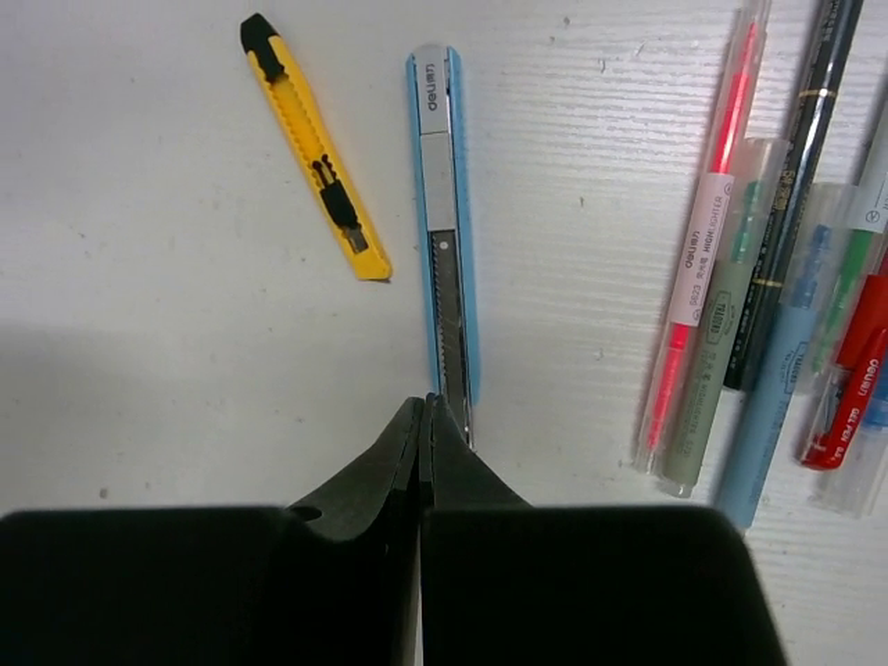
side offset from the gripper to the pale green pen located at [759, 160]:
Right: 10 centimetres
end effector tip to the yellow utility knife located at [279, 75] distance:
13 centimetres
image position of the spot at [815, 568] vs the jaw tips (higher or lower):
Lower
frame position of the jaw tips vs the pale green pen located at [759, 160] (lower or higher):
Lower
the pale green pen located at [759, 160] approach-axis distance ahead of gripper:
7 centimetres
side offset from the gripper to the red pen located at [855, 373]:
Right: 13 centimetres
